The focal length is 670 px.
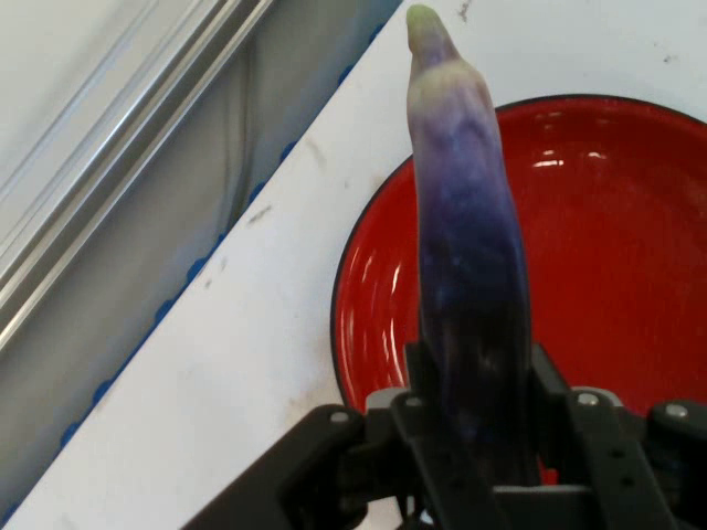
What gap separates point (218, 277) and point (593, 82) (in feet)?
0.83

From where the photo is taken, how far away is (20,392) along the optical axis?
2.096ft

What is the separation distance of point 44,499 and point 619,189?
386mm

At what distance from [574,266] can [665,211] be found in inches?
2.14

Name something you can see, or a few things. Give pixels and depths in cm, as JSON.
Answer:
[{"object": "eggplant", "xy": [464, 221], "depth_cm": 15.5}, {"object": "red plate", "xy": [618, 266], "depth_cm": 36.2}]

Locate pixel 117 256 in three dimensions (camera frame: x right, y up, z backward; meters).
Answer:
(-0.236, 0.007, -0.669)

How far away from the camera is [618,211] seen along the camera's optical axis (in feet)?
1.20

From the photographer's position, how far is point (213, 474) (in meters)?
0.39

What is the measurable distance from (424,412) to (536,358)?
0.04 m

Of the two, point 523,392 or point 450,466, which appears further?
point 523,392

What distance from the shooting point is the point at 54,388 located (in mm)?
682

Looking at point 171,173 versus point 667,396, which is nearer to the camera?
point 667,396

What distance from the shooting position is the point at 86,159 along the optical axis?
47.3 cm

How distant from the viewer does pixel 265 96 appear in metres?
0.71

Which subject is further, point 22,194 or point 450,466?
point 22,194

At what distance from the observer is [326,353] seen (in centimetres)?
39.2

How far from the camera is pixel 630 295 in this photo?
358mm

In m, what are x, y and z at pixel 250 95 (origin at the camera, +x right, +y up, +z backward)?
(-0.108, 0.175, -0.695)
